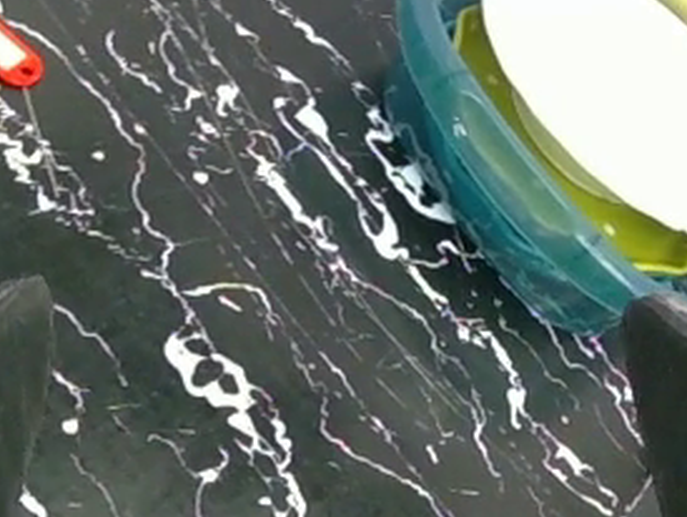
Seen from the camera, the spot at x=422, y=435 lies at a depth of 45.4 cm.
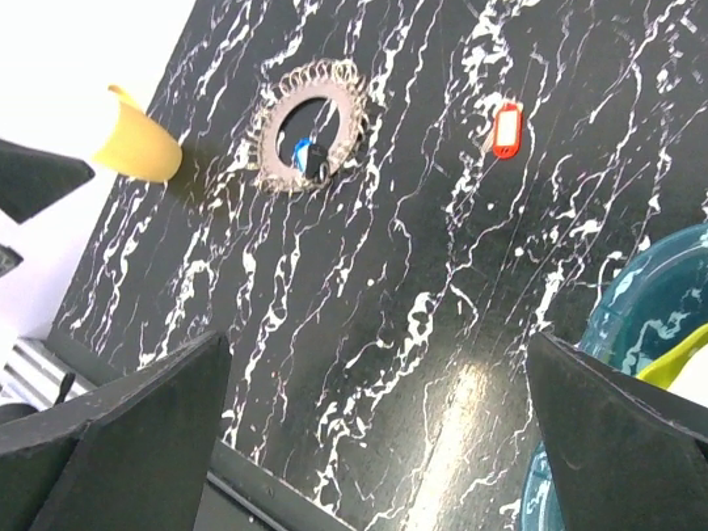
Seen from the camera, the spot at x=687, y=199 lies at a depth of 34.8 cm.
